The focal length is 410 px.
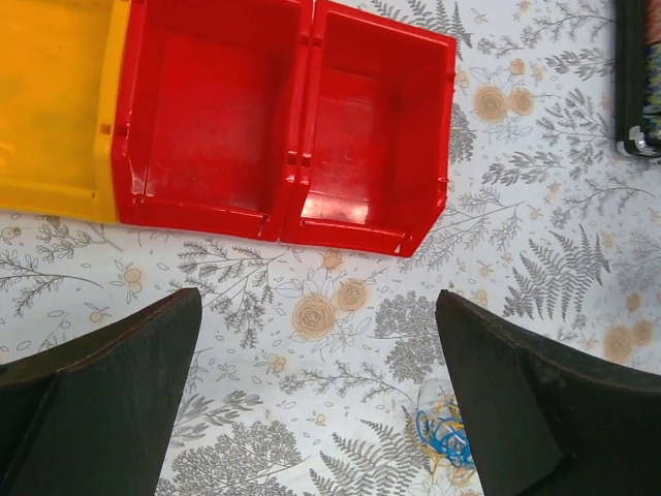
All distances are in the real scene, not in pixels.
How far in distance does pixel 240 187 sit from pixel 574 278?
377mm

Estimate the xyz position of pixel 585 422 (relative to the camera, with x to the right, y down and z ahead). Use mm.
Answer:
(44, 28, 66)

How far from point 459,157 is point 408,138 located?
0.240 feet

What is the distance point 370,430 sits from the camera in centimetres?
38.1

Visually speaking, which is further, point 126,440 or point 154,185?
point 154,185

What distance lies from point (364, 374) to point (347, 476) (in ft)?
0.313

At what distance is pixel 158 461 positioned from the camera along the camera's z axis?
114mm

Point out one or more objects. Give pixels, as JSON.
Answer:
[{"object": "cables", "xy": [446, 434]}]

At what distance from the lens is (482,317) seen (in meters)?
0.112

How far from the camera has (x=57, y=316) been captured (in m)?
0.313

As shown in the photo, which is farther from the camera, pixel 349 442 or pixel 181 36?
pixel 349 442

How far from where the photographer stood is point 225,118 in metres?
0.351

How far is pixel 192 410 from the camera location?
33.9 centimetres

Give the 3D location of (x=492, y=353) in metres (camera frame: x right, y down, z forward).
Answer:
(0.043, 0.026, 0.102)

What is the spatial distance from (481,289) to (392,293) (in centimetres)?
10.0

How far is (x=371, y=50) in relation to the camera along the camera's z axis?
13.30 inches

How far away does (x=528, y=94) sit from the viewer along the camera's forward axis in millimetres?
438
